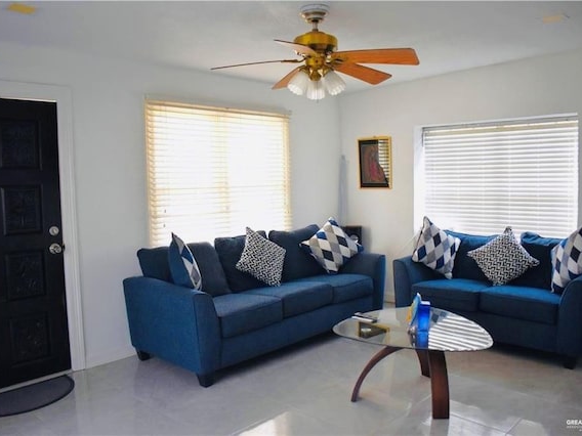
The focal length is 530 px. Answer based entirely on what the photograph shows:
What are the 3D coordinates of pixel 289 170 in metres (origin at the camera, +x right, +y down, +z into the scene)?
(-0.02, -0.49, 5.43)

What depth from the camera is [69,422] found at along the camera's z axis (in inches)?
121

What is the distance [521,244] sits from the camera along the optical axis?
4.42 m

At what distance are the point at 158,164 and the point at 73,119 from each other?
76 cm

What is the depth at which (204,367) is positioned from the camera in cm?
349

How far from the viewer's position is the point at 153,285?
3.80 metres

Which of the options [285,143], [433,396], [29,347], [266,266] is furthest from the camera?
[285,143]

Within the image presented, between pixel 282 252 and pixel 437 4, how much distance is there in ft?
7.94

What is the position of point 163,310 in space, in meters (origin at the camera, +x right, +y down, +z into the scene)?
(-0.89, 0.65, 3.70)

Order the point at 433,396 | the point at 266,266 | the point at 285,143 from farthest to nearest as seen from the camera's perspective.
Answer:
the point at 285,143, the point at 266,266, the point at 433,396

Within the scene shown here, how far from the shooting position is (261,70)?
4.60 metres

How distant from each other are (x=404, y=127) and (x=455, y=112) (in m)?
0.58

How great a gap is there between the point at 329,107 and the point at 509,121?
6.34 feet

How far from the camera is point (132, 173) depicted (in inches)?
167

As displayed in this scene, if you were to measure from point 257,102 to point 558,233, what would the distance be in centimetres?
299

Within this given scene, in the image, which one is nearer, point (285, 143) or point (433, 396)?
point (433, 396)

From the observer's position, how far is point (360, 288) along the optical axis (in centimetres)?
466

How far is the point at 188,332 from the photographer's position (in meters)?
3.52

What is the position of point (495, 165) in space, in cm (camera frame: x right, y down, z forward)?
(193, -50, 496)

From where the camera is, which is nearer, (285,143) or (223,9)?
(223,9)

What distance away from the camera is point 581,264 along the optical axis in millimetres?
3765

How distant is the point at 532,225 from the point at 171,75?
11.3 ft

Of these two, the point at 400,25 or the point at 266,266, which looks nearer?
the point at 400,25
